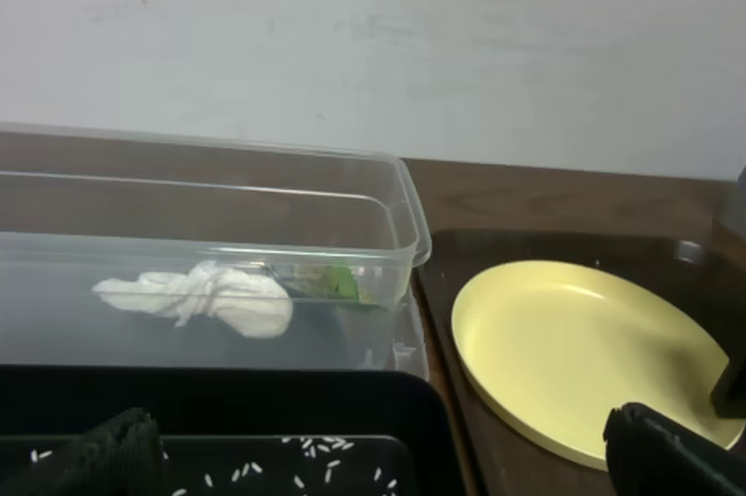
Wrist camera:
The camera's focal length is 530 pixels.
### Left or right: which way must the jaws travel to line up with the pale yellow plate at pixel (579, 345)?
I'm going with right.

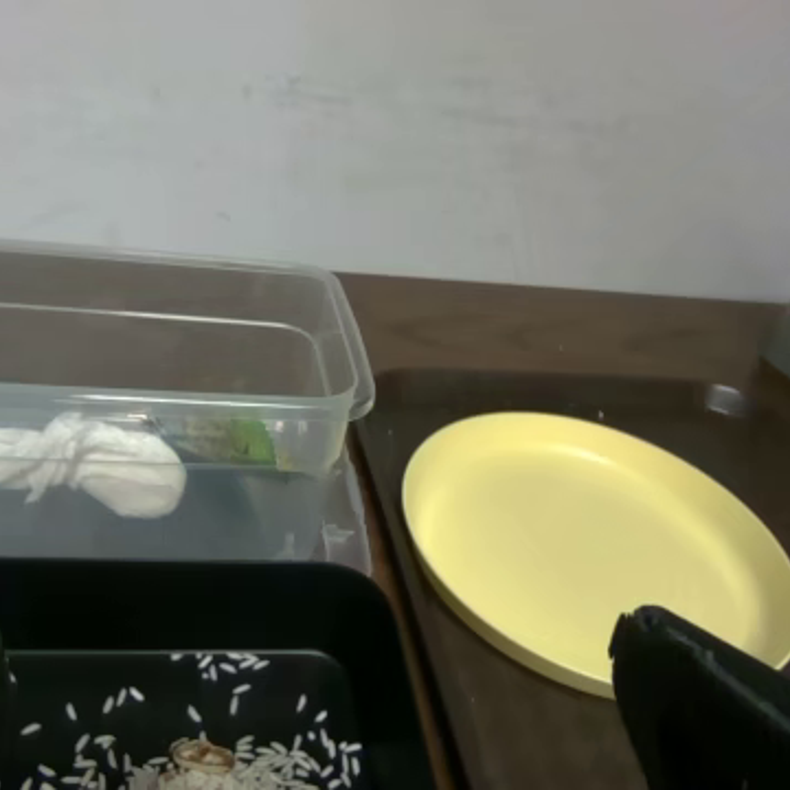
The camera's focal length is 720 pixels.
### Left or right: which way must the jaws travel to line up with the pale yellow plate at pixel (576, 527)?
I'm going with right.

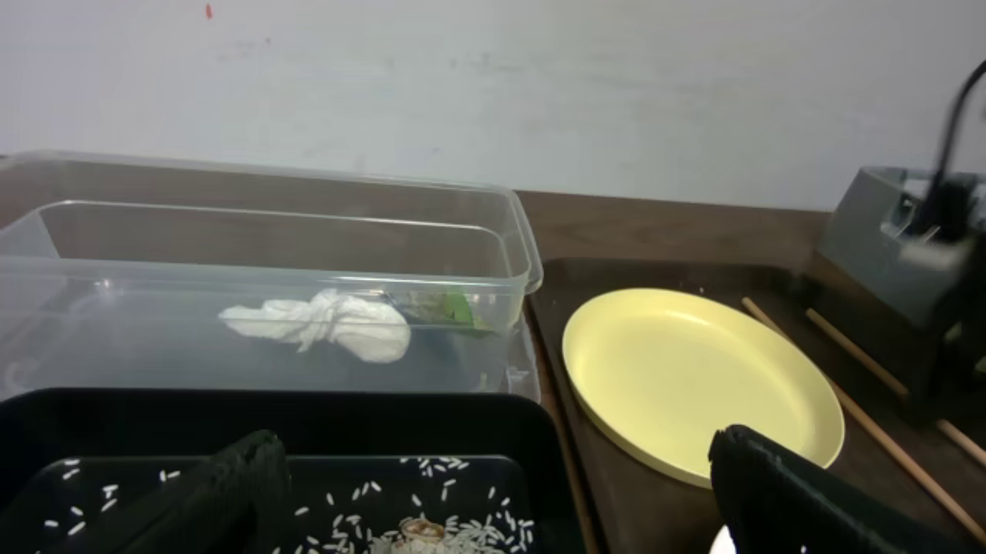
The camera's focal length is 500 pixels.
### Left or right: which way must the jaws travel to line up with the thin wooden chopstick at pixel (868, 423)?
I'm going with right.

